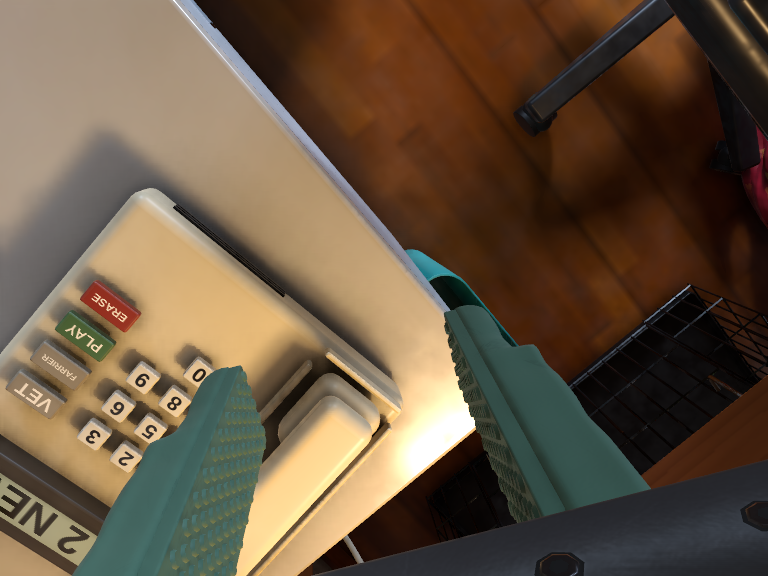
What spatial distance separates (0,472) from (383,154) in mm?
834

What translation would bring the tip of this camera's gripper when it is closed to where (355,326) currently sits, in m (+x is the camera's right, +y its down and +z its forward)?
(-0.010, 0.000, 0.239)

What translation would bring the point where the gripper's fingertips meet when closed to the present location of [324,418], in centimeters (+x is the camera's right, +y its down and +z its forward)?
(-2.3, 4.5, 17.2)

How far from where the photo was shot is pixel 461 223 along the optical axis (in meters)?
1.146

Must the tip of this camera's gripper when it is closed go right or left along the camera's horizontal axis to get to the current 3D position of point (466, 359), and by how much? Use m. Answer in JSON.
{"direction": "right", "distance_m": 0.027}

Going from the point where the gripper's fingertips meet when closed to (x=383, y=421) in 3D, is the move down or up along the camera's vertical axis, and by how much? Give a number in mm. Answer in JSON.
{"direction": "down", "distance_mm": 56}

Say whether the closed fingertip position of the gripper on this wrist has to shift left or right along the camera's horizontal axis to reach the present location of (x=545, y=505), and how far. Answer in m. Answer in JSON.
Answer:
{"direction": "right", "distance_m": 0.031}

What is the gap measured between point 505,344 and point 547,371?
0.065ft

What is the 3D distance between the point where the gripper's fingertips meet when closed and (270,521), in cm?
21.6

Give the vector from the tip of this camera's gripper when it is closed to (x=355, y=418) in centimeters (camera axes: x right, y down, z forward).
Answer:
(-0.7, 4.6, 17.8)

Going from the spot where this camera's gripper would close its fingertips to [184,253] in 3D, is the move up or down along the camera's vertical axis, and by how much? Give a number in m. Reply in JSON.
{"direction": "up", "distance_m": 0.044}

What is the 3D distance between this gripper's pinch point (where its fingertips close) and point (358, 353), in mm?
233

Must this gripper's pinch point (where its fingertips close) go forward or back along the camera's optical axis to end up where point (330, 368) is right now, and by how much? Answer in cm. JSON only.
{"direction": "forward", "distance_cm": 20.5}

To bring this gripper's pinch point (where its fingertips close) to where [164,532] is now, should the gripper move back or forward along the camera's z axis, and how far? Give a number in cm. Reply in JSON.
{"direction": "back", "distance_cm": 7.5}

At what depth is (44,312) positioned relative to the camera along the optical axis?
0.365 metres

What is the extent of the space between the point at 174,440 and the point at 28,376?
10.54 inches

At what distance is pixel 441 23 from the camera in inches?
42.00

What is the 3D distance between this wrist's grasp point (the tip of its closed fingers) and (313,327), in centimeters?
20.7

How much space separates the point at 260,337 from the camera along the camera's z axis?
380 millimetres

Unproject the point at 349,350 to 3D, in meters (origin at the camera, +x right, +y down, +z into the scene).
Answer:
(-0.021, 0.038, 0.405)
